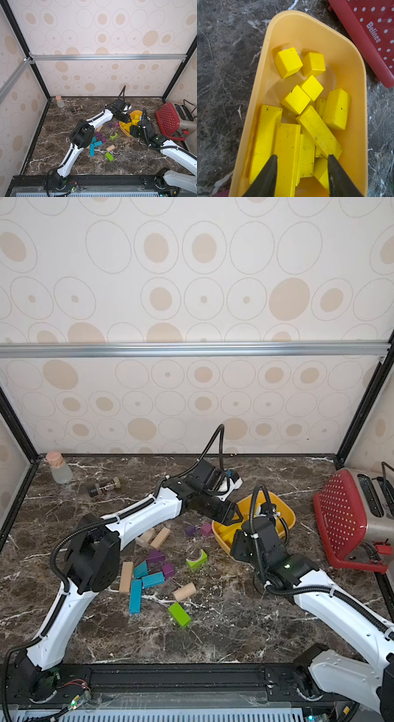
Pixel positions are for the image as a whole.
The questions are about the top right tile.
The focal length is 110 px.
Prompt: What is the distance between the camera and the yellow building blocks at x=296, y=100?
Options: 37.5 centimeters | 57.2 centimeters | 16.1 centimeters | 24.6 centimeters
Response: 16.1 centimeters

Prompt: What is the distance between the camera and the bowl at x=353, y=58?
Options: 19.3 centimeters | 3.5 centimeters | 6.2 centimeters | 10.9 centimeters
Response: 19.3 centimeters

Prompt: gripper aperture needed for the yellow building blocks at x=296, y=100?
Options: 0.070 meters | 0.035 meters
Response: 0.035 meters

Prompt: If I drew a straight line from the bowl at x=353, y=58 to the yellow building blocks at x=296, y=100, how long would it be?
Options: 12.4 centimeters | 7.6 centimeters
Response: 12.4 centimeters

